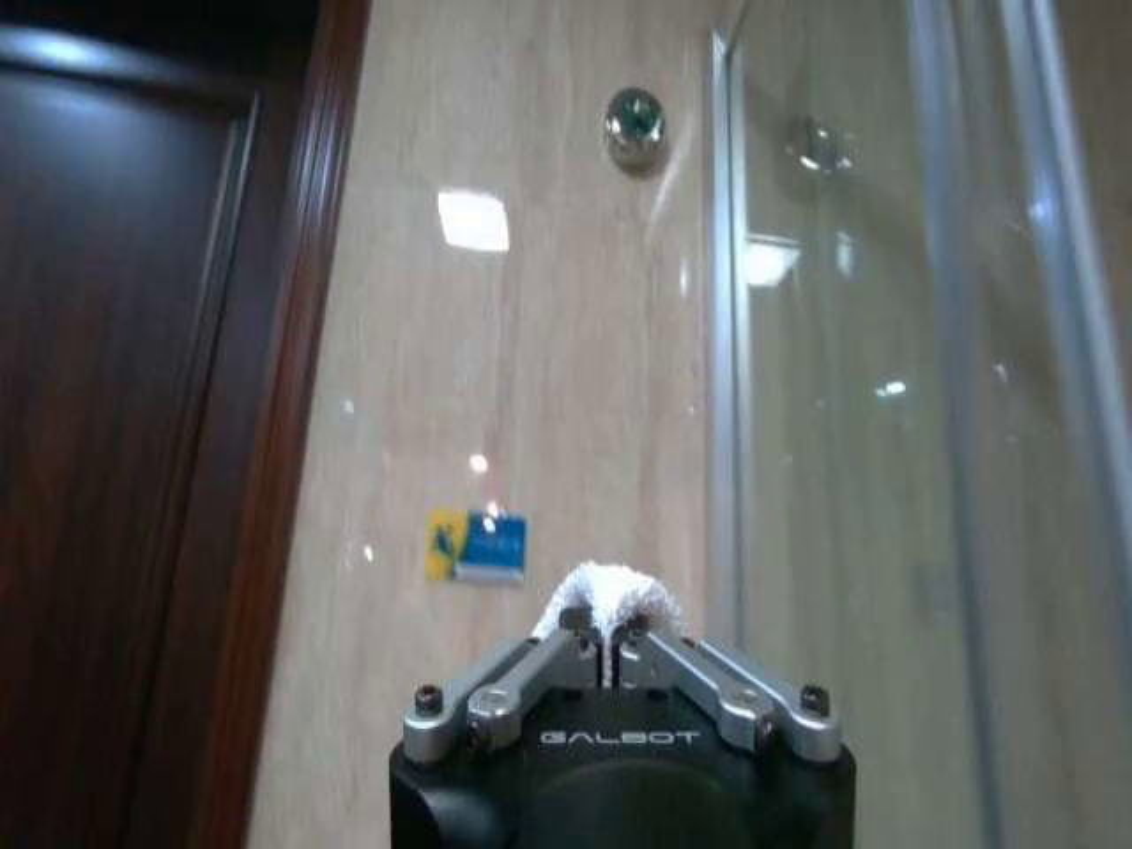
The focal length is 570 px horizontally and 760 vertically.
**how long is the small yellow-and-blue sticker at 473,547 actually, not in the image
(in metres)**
0.111 m

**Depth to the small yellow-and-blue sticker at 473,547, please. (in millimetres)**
677 mm

